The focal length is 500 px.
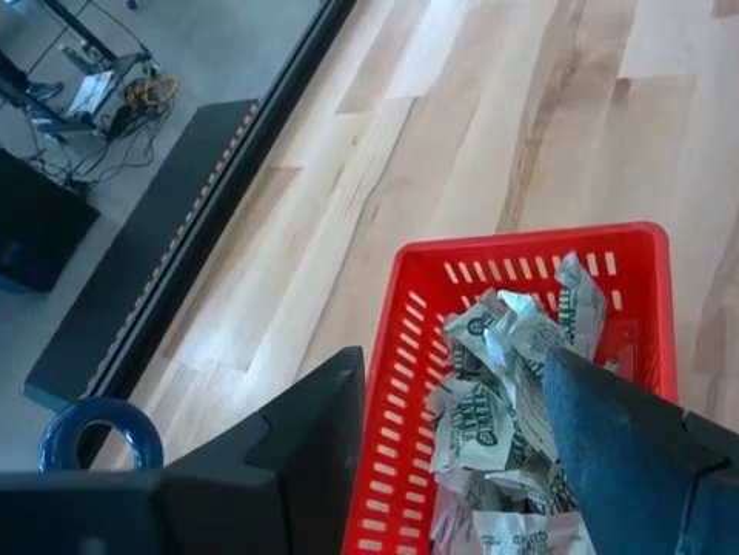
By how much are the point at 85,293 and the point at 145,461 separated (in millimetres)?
2163

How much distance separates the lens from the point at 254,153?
0.430 meters

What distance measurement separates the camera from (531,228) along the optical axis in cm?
26.8

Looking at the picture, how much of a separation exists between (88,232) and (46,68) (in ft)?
4.783

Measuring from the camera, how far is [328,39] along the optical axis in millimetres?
474

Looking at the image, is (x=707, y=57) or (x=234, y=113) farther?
(x=234, y=113)

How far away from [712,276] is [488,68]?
0.216 meters

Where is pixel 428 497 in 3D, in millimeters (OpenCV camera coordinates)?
(26, 95, 213)

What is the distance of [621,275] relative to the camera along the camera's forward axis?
195 mm

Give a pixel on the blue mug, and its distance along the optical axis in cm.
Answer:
[100,437], 35.4 cm

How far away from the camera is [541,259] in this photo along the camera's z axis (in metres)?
0.205

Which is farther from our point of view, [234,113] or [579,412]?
[234,113]

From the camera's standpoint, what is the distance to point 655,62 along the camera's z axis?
11.06 inches

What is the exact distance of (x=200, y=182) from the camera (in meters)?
2.150

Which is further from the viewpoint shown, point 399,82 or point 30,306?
point 30,306

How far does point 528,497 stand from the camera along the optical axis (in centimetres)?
17.2

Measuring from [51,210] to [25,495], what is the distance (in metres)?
2.744

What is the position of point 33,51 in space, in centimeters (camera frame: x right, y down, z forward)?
(-208.9, -140.7, 327.9)
